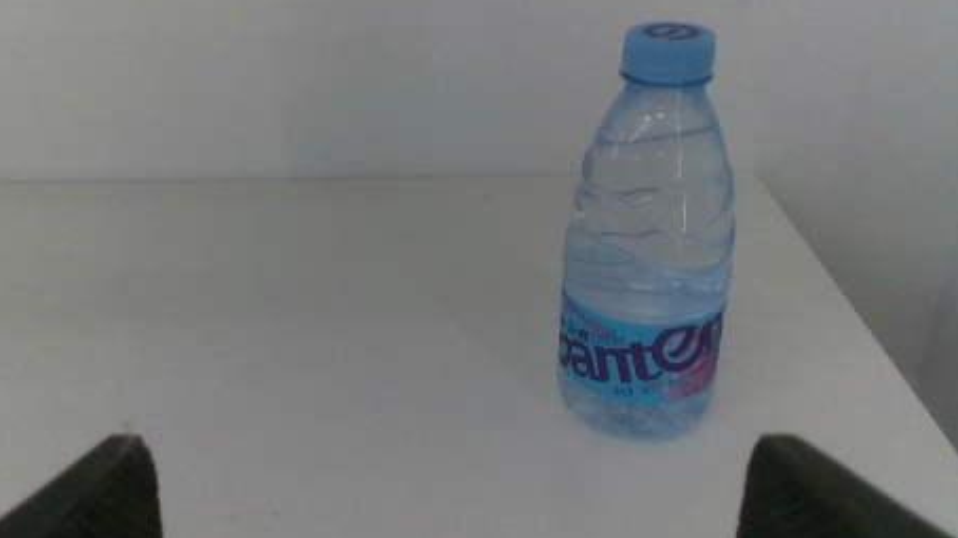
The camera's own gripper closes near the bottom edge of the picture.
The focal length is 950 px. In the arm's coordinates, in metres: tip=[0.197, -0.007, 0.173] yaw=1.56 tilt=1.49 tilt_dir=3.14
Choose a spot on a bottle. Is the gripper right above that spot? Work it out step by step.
Bottle: pixel (648, 235)
Where the gripper would land: below the image
Gap right in the image ≈ 0.085 m
Gap up in the image ≈ 0.240 m
Image right, in the arm's axes = (cos(yaw), sin(yaw)) = (cos(1.56), sin(1.56)) = (0.011, 1.000)
Image up, in the arm's axes = (-sin(yaw), cos(yaw)) = (-1.000, 0.011)
Move = gap right * image right + gap up * image up = 0.085 * (0.011, 1.000) + 0.240 * (-1.000, 0.011) = (-0.239, 0.088) m
Goal = tip + move = (0.197, -0.007) + (-0.239, 0.088) = (-0.042, 0.081) m
Length of the move = sqrt((-0.239)^2 + 0.088^2) = 0.255 m
Lined up (within 0.02 m)? 0.255 >= 0.02, so no
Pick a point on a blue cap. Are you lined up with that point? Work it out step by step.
Blue cap: pixel (667, 45)
Where the gripper would land: below the image
Gap right in the image ≈ 0.087 m
Gap up in the image ≈ 0.244 m
Image right, in the arm's axes = (cos(yaw), sin(yaw)) = (cos(1.56), sin(1.56)) = (0.011, 1.000)
Image up, in the arm's axes = (-sin(yaw), cos(yaw)) = (-1.000, 0.011)
Move = gap right * image right + gap up * image up = 0.087 * (0.011, 1.000) + 0.244 * (-1.000, 0.011) = (-0.243, 0.090) m
Goal = tip + move = (0.197, -0.007) + (-0.243, 0.090) = (-0.046, 0.083) m
Length of the move = sqrt((-0.243)^2 + 0.090^2) = 0.259 m
Lined up (within 0.02 m)? 0.259 >= 0.02, so no
